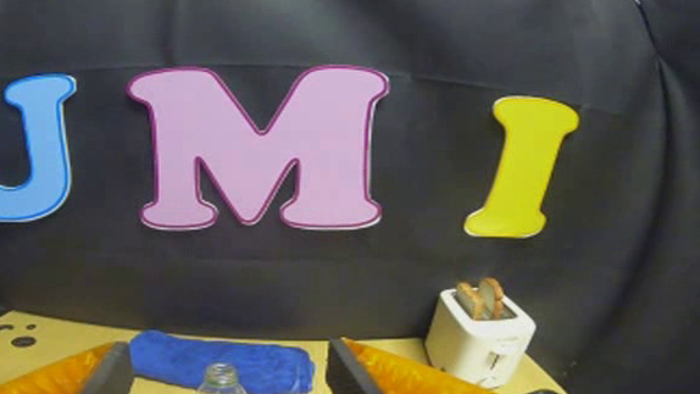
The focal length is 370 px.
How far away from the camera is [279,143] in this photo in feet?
1.746

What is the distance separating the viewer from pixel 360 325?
2.174 ft

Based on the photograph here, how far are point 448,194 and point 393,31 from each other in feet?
1.018

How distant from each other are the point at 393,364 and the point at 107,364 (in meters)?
0.103

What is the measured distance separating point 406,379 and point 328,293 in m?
0.538

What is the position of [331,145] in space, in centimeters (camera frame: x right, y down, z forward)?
(-2.6, -8.6, 54.8)

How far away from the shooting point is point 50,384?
0.070m

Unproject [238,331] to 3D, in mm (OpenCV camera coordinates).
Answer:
(-193, 280, 615)

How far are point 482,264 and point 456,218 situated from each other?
12.4cm

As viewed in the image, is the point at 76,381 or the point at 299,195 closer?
the point at 76,381

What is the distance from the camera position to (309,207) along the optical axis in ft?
1.866

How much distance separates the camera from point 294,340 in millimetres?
645

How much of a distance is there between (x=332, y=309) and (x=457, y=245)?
26.5 cm

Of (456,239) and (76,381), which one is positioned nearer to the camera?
(76,381)

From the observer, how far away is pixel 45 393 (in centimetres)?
6.5

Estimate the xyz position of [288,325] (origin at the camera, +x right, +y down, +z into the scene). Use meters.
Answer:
(-0.102, 0.263, 0.632)

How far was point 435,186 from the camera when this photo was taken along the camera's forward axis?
607mm

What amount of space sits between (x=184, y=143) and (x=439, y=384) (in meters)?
0.510

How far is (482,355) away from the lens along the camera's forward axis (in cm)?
48.9

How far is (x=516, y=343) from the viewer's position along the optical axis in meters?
0.490

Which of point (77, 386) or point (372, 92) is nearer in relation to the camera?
point (77, 386)
